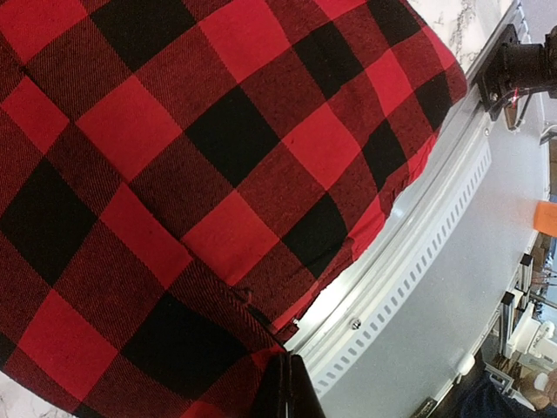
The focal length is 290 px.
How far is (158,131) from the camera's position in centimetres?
13.0

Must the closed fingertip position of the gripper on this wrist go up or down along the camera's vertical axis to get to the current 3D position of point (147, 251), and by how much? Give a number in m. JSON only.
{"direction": "up", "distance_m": 0.035}

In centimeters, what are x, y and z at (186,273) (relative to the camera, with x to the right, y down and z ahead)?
(-5.0, 3.0, 14.3)

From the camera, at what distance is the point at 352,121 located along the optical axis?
179 mm

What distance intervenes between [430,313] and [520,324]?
0.618 metres

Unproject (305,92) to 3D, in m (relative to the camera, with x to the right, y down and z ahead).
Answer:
(0.013, -0.071, 0.162)

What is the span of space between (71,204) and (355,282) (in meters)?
0.207

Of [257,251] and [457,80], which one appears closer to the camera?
[257,251]

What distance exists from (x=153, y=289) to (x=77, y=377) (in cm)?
7.0

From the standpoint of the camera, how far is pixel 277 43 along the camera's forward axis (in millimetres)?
144

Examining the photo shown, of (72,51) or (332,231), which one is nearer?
(72,51)

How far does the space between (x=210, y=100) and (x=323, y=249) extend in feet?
0.358

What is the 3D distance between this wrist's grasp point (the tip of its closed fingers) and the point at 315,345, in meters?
0.149

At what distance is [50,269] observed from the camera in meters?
0.109

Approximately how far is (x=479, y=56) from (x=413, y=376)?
436mm

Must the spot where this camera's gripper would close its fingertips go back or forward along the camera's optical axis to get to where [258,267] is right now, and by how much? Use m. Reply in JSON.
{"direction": "forward", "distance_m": 0.072}

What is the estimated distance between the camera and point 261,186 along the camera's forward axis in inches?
6.31

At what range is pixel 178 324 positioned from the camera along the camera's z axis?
0.467ft

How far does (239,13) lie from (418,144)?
15.9cm

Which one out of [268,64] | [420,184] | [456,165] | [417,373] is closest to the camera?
[268,64]

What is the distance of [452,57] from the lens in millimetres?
194

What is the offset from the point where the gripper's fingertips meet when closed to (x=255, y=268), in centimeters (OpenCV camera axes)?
(-1.7, -2.3, 7.2)

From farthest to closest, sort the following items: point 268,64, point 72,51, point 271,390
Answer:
1. point 268,64
2. point 72,51
3. point 271,390

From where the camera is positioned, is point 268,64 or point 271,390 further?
point 268,64

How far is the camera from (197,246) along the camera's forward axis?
0.493 feet

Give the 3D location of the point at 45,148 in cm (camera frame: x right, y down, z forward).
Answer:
(-11.0, -3.1, 10.2)

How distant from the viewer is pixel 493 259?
401mm
